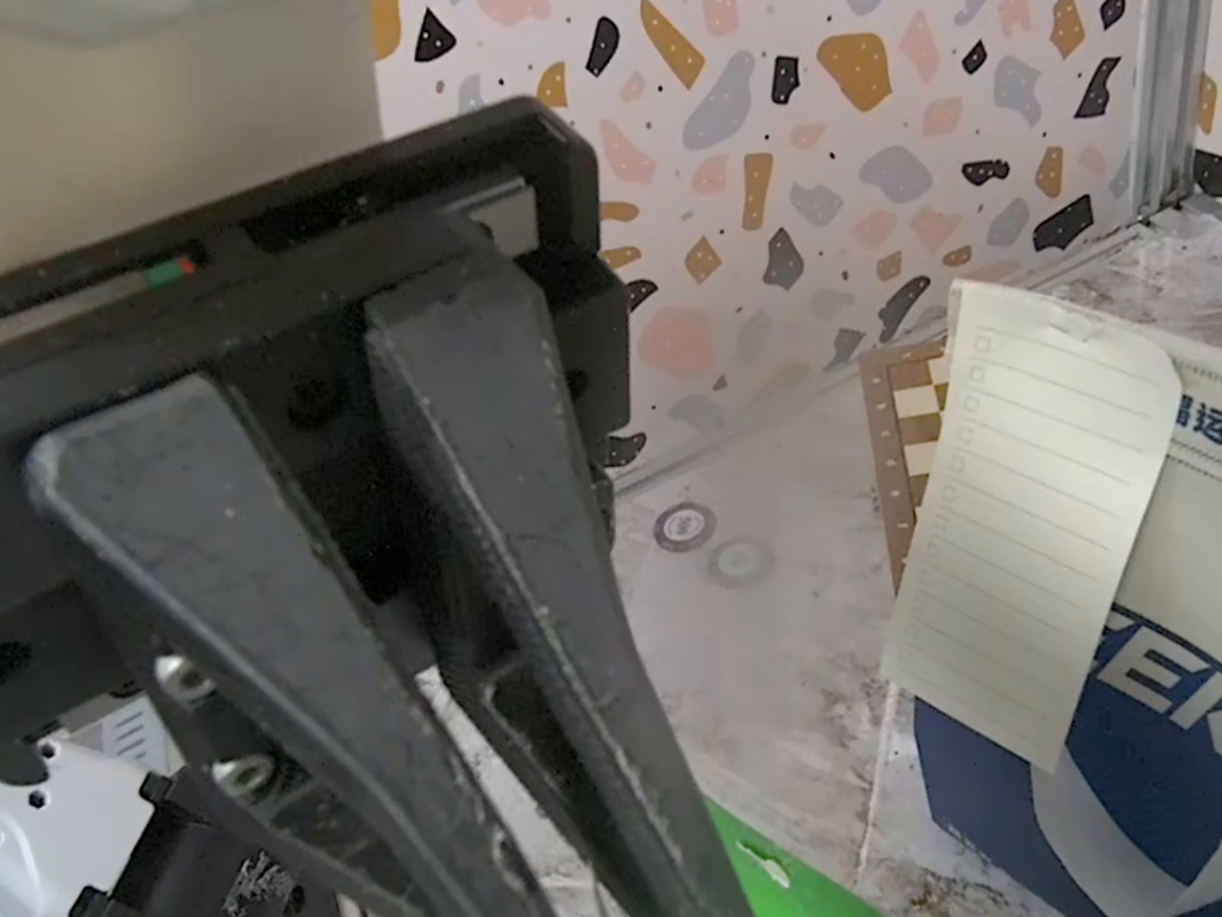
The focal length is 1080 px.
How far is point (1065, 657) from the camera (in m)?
0.34
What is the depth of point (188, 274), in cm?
12.4
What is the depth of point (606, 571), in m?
0.12
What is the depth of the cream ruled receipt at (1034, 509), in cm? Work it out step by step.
Real size ≈ 13.5 cm
Endpoints: (993, 738), (1072, 308)
Size in pixels = √((1072 − 993)² + (738 − 308)²) = 437 px
Depth = focal length × real size / size in pixels = 1080 × 13.5 / 437 = 33.4 cm
